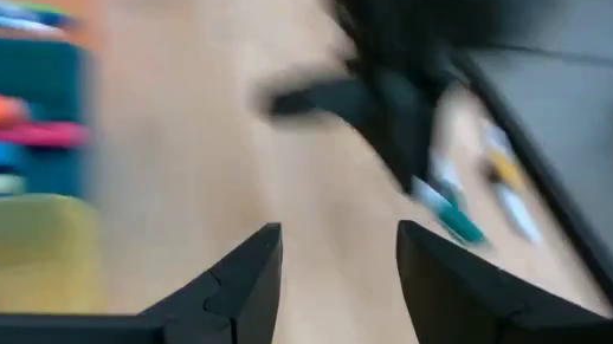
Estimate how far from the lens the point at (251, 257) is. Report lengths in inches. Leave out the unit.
3.2
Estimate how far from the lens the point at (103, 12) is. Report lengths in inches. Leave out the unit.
15.3
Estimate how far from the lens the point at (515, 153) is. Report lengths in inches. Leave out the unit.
17.4
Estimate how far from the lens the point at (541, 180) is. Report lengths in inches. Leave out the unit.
16.6
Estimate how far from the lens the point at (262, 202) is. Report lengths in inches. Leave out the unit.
12.2
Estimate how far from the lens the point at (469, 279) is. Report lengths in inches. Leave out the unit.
2.8
